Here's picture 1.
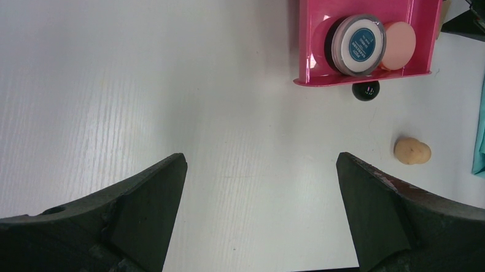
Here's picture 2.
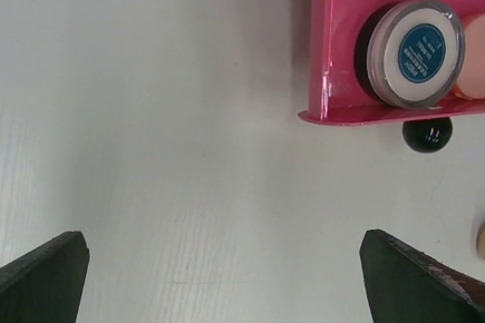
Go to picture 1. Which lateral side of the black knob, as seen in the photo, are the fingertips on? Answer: left
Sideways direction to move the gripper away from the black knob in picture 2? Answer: left
